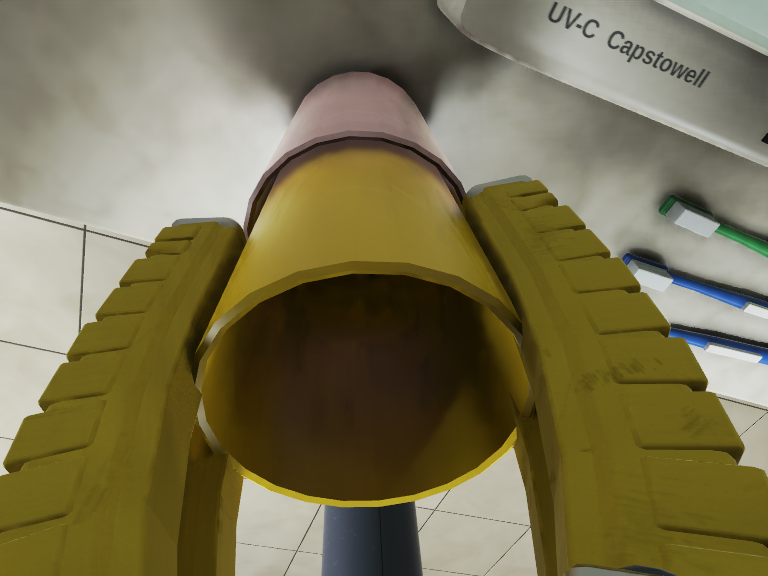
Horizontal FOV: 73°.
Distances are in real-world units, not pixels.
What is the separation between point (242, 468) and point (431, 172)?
9.1 cm

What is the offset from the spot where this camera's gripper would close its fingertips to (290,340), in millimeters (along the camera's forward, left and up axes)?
(9, 22, -19)

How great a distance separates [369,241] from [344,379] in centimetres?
7.3

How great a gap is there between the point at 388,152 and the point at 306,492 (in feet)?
0.296

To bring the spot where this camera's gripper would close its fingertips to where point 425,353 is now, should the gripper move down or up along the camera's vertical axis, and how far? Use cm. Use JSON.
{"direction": "down", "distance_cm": 2.3}

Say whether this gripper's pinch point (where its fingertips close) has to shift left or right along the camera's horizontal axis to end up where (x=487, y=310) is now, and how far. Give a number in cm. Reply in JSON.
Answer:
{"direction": "right", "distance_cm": 3.3}

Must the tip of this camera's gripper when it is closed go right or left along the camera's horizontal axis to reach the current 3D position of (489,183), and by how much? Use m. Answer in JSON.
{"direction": "right", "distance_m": 0.034}

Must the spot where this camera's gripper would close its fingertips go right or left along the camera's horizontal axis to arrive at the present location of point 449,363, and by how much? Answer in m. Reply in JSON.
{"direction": "right", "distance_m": 0.025}

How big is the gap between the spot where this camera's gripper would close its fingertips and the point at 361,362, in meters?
0.031

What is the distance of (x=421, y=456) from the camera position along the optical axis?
0.436 feet

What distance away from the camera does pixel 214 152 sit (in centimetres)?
24.0

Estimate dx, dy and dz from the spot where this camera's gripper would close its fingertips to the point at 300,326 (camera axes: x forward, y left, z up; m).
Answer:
(0.017, 0.020, -0.015)

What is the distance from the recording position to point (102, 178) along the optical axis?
0.803 ft

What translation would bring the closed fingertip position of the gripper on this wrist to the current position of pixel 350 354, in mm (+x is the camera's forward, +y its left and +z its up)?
(18, 4, -24)

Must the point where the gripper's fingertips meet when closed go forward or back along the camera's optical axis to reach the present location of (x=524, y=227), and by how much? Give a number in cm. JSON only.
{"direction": "back", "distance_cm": 3.2}

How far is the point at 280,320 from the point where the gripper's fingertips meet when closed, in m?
0.030

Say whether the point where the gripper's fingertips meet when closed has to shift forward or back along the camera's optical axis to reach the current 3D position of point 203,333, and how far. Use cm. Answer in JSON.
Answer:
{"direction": "back", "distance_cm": 3.8}

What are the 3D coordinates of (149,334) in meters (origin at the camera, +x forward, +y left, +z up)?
(0.099, 0.045, -0.009)

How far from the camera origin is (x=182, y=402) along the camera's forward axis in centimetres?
9.3

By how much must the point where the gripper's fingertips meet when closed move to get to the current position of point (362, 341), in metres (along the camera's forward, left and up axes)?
(0.023, 0.001, -0.021)
